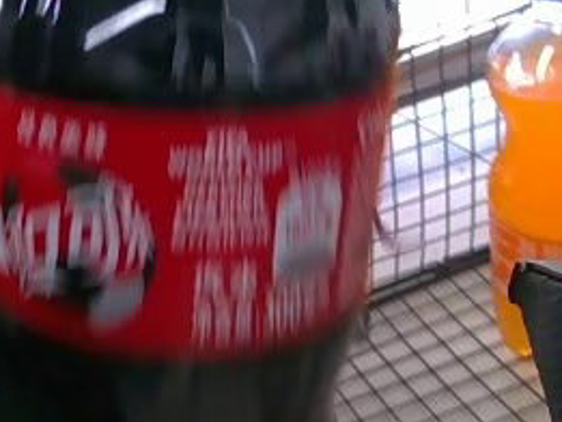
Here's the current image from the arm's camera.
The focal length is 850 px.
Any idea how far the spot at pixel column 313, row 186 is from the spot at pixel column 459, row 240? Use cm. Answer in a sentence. The straight-line distance between the spot at pixel column 313, row 186 and the spot at pixel column 459, row 240 is 34.4 centimeters.
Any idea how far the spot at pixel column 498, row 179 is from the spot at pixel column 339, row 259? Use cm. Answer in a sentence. The straight-line distance between the spot at pixel column 498, row 179 and the spot at pixel column 339, row 259 is 22.5 centimeters.
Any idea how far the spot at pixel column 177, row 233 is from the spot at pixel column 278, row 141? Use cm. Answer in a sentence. The straight-line distance between the spot at pixel column 177, row 233 and the spot at pixel column 278, row 141 is 1.6 centimeters.
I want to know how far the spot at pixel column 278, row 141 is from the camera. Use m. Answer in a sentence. From where the picture was taken, the spot at pixel column 278, row 141 is about 0.100 meters away.
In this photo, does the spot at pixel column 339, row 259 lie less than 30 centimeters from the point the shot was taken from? yes
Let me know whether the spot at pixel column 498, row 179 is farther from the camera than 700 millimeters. no
